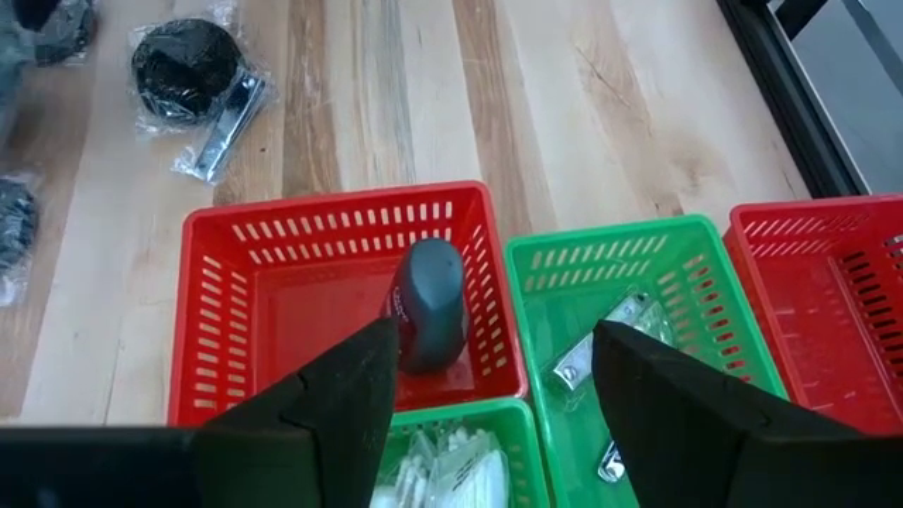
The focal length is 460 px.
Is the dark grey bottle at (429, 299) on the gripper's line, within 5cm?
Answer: yep
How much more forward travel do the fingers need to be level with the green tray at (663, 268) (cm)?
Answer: ~15.0cm
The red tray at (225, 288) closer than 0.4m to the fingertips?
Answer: yep
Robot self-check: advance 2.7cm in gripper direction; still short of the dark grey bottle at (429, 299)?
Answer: yep
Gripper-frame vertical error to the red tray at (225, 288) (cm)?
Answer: down by 4.5cm
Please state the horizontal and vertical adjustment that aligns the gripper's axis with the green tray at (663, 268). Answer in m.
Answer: right by 0.112m and down by 0.044m
